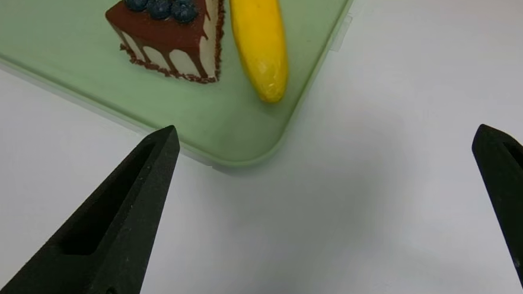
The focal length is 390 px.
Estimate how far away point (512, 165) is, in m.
0.097
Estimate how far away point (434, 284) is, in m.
0.232
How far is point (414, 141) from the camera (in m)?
0.256
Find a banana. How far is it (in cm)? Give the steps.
Location: (255, 7)
Edges: (231, 21), (281, 19)
Span in the image = √((281 − 231)² + (21 − 19)²) = 50 px
Real span ≈ 3.2 cm
Depth = focal length × real span ÷ span in the image = 390 × 3.2 ÷ 50 = 25.0 cm
